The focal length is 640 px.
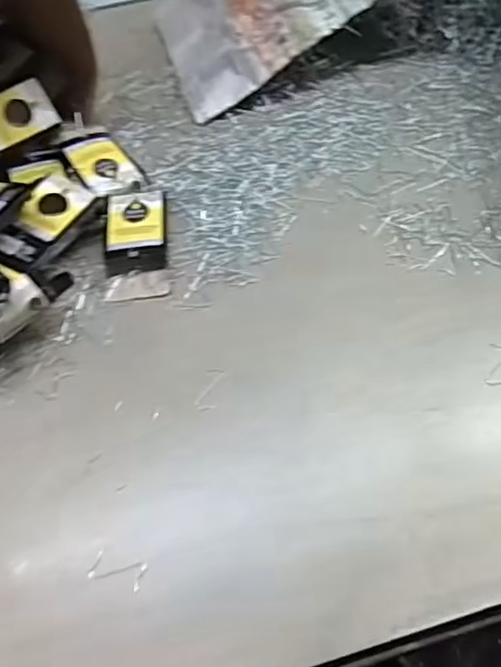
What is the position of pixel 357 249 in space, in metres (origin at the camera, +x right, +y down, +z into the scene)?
(0.089, -0.070, 0.525)

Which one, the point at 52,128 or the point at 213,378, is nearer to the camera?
the point at 213,378

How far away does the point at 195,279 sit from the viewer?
0.528 metres

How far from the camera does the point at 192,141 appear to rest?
0.611 meters

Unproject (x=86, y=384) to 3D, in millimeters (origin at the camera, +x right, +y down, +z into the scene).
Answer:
(-124, 39, 488)

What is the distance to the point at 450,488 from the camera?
0.419 metres

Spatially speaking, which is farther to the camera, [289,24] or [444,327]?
[289,24]

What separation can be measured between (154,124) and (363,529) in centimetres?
43.5

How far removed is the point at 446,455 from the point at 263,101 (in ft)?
1.275

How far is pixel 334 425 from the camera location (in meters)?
0.458

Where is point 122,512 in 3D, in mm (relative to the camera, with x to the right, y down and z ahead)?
(-85, 119, 432)

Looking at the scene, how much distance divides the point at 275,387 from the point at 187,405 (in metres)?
0.067

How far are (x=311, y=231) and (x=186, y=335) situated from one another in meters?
0.141

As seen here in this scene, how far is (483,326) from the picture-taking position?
1.578ft

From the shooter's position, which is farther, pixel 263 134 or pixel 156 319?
pixel 263 134

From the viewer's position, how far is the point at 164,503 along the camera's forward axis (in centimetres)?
43.2

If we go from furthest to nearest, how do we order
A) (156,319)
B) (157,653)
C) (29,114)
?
(29,114) → (156,319) → (157,653)

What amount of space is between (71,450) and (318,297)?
220 millimetres

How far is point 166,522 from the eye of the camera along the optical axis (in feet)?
1.397

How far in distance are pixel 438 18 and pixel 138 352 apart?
1.476ft

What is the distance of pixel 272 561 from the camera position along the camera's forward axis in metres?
0.416

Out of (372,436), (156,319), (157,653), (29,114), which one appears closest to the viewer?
(157,653)

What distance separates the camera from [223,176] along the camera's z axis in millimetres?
579
